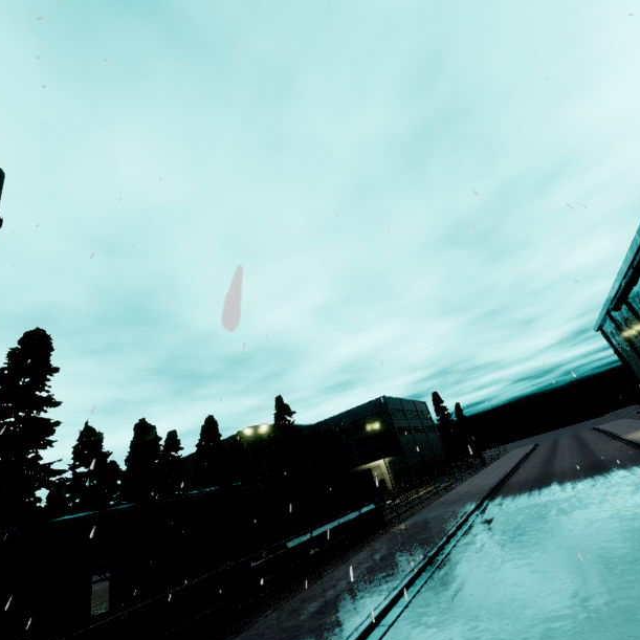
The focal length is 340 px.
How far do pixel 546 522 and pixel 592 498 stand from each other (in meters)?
3.83

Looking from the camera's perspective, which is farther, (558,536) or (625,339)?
(625,339)

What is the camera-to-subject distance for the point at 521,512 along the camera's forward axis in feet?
59.4

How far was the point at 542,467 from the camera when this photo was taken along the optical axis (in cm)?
3384

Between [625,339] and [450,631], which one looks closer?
[450,631]

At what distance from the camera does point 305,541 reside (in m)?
18.4

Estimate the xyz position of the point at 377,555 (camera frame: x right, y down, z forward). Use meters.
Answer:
(2.96, 12.01, 17.13)

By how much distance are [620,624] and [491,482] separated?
95.5ft

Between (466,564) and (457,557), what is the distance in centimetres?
121

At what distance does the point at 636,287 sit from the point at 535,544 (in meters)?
38.5

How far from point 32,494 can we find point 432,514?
995 inches

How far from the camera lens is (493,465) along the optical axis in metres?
50.7

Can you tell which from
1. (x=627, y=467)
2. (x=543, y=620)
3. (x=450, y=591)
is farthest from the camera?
(x=627, y=467)

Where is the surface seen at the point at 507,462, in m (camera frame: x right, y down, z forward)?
(27.54, 20.88, 48.87)

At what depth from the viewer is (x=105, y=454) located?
137 ft

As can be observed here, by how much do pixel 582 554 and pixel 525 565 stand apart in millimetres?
1736

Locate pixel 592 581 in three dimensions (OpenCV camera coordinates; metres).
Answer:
(7.06, 6.78, 8.62)

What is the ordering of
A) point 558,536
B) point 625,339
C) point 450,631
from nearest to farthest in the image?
point 450,631 → point 558,536 → point 625,339

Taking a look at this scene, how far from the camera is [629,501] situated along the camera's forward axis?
565 inches

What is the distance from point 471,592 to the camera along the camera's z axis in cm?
1020

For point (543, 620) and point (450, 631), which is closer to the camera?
point (543, 620)

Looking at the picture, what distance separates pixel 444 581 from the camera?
11.7 meters

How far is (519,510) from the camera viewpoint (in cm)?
1874
